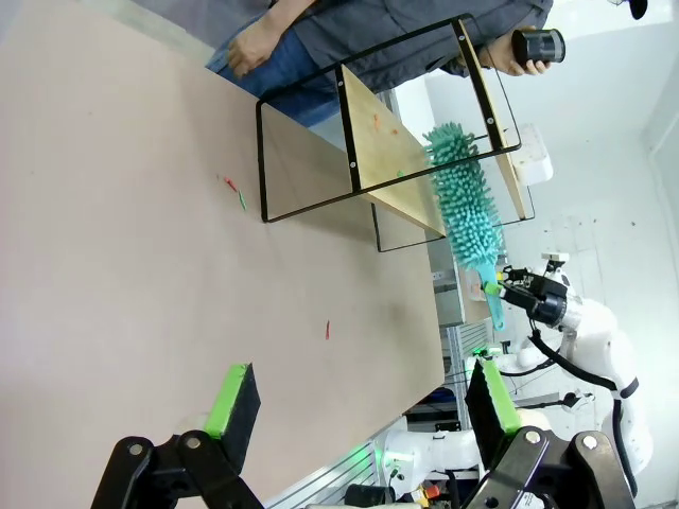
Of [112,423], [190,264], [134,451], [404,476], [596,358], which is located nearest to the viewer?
[134,451]

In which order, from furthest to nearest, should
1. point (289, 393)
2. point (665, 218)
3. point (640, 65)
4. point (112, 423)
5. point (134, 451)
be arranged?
1. point (665, 218)
2. point (640, 65)
3. point (289, 393)
4. point (112, 423)
5. point (134, 451)

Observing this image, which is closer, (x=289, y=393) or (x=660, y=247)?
(x=289, y=393)

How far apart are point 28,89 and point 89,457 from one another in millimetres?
348

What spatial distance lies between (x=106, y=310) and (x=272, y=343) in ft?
0.80

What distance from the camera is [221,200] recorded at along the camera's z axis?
1.571 ft

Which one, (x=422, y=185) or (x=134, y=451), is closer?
(x=134, y=451)

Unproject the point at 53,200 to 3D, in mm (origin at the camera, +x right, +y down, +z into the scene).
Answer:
(-261, -54, 280)

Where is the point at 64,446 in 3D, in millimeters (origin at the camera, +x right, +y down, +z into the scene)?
(-235, 160, 240)

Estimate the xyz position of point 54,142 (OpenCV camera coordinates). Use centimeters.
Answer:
(-27.2, -11.2, 28.4)

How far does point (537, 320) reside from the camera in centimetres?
69.9

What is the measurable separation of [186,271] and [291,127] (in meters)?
0.37

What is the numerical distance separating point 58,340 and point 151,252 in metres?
0.14

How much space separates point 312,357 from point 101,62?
50.6 cm

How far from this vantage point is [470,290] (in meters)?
2.13

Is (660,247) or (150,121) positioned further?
(660,247)

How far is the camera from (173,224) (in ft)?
1.33

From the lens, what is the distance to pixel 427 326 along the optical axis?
107.6 cm

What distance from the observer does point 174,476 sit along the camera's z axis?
0.09 meters

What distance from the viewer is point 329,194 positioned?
735mm

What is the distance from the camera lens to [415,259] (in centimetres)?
109.5

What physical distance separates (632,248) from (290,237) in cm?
347.7

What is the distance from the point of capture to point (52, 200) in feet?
0.92
